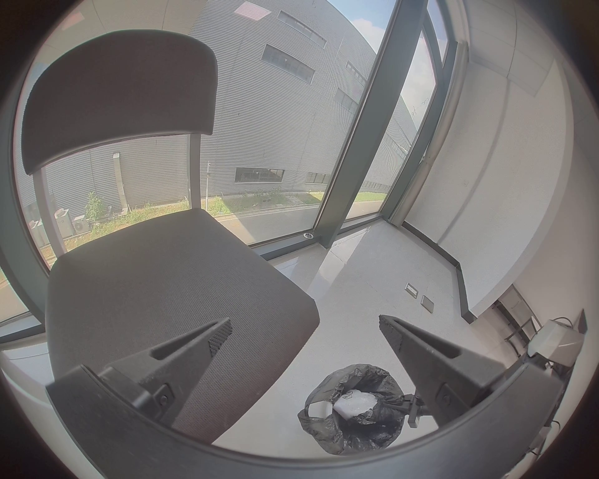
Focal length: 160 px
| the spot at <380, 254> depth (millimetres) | 1362 |
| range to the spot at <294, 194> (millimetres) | 865 |
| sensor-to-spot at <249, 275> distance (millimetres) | 241 |
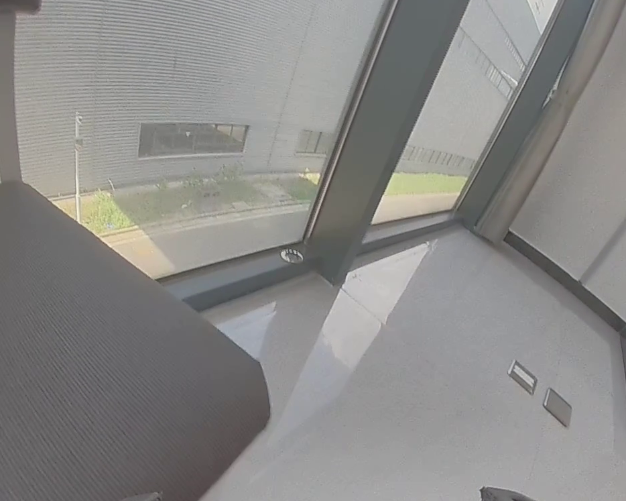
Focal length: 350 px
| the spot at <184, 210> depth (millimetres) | 776 |
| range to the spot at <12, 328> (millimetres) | 158 |
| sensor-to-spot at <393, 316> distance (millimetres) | 1109 |
